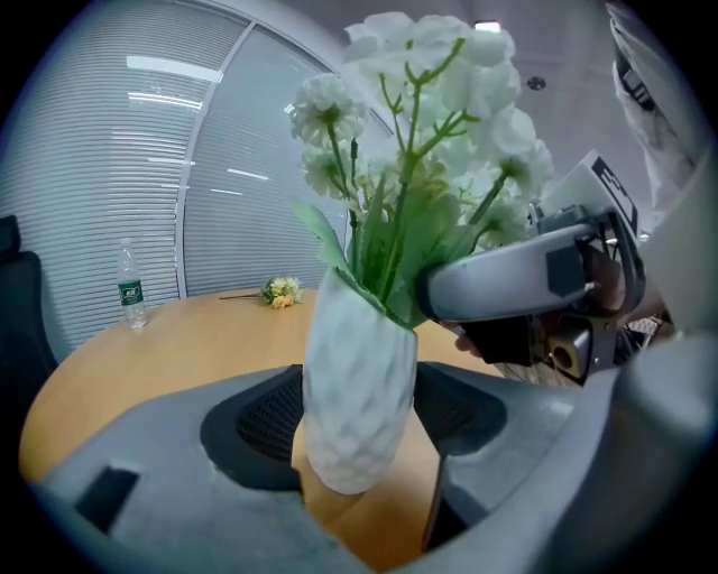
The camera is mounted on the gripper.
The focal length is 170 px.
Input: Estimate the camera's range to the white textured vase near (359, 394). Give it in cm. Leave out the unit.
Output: 6.6
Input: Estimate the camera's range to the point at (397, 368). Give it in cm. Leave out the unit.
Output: 7.0
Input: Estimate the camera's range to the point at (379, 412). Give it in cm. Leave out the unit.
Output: 6.7
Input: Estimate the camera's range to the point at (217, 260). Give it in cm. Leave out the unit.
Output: 66.1
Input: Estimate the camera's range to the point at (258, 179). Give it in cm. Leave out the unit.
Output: 72.4
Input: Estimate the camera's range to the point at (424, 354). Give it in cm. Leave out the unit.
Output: 34.4
